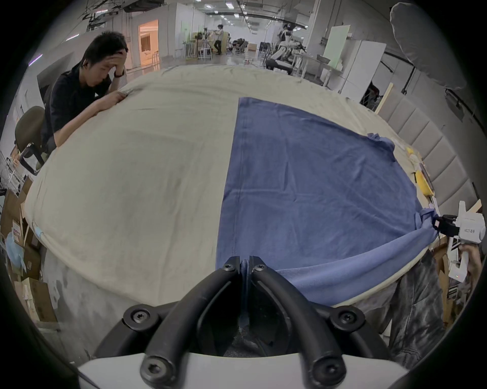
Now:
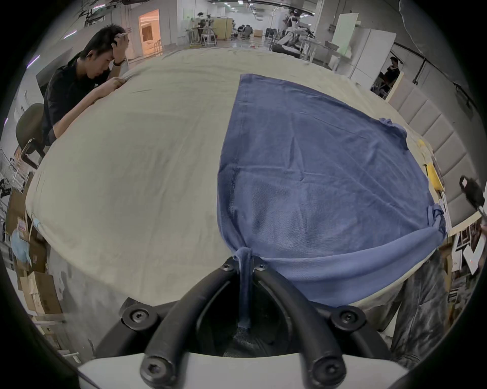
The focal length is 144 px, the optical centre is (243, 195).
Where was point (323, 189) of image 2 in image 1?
[313, 207]
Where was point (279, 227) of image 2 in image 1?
[278, 241]
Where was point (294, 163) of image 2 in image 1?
[288, 186]
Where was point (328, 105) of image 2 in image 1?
[319, 127]
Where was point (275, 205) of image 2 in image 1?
[273, 223]
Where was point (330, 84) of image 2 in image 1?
[321, 103]
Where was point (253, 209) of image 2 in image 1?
[255, 226]
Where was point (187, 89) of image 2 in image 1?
[190, 111]
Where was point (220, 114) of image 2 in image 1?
[223, 140]
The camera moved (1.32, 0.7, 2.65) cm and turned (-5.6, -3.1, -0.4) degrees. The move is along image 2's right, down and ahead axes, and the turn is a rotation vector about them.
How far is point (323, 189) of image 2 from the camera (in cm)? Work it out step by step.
Match in image 1: (313, 207)
Lens distortion: too large to triangulate
Depth ~ 16.2 cm
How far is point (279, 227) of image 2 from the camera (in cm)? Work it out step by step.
Match in image 1: (278, 241)
Lens distortion: small
With the camera's turn undone = (278, 241) rotated by (5.6, 3.1, 0.4) degrees = (285, 227)
Shift in x = 285 - 279 = 6 px, too small to triangulate
Depth ~ 13.8 cm
